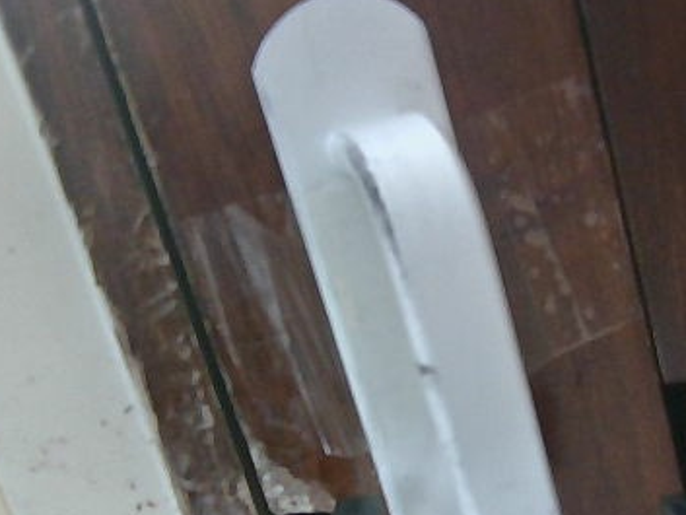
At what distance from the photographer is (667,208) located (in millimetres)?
178

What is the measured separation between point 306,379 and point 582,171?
0.067m

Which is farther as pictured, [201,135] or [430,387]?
[201,135]

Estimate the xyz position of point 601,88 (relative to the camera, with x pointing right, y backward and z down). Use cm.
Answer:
(5.0, -17.3, -3.3)

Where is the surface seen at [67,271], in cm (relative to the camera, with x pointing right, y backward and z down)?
(-4.9, -17.1, 0.3)

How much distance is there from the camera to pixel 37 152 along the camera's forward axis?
167 millimetres

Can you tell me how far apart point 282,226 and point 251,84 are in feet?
0.084

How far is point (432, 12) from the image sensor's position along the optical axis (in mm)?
168

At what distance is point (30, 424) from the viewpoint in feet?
0.578

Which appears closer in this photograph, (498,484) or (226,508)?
(498,484)

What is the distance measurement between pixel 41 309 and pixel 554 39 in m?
0.107

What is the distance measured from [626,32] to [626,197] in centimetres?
3.2

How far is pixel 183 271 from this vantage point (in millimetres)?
170

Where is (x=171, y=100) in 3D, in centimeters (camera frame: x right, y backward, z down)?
(-2.9, -16.6, -2.7)

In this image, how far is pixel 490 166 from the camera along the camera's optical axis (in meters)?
0.173

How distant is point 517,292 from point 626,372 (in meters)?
0.029

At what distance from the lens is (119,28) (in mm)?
163

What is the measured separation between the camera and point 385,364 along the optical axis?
0.165 m

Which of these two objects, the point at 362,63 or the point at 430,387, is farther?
the point at 362,63

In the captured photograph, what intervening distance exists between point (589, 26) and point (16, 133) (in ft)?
0.346

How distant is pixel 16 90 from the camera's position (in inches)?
6.52
